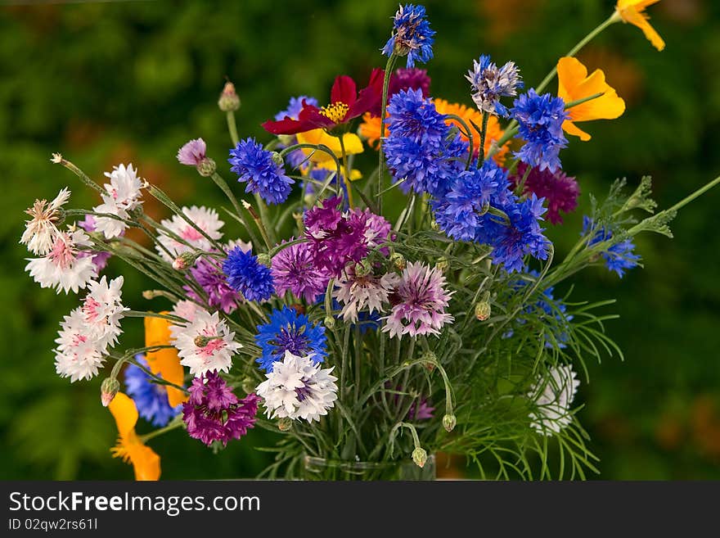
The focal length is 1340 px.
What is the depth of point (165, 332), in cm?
79.5
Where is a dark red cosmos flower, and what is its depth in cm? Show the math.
Pixel: (336, 106)
Endpoints: (266, 130), (381, 87)
Apparent size = √((381 - 266)² + (130 - 87)²) = 123 px
Actual size ≈ 6.8 cm
Distance from the camera = focal length × actual size / apparent size = 1340 × 6.8 / 123 = 74.1 cm
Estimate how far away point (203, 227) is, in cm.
80.5
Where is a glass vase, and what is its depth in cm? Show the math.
Pixel: (366, 470)
Endpoints: (303, 468), (434, 470)
Apparent size = √((434 - 303)² + (470 - 468)²) = 131 px
Actual size ≈ 7.8 cm
Distance from the camera = focal length × actual size / apparent size = 1340 × 7.8 / 131 = 79.8 cm
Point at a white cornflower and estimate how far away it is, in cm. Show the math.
Pixel: (298, 389)
Endpoints: (255, 389), (337, 389)
Apparent size = 337 - 255 = 82 px
Actual size ≈ 4.2 cm
Distance from the camera = focal length × actual size / apparent size = 1340 × 4.2 / 82 = 68.6 cm
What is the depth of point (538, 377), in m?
0.81
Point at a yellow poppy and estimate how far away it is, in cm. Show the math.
Pixel: (132, 440)
Endpoints: (115, 395), (148, 479)
Apparent size = √((148 - 115)² + (479 - 395)²) = 90 px
Actual size ≈ 5.5 cm
Distance from the camera = focal length × actual size / apparent size = 1340 × 5.5 / 90 = 81.9 cm
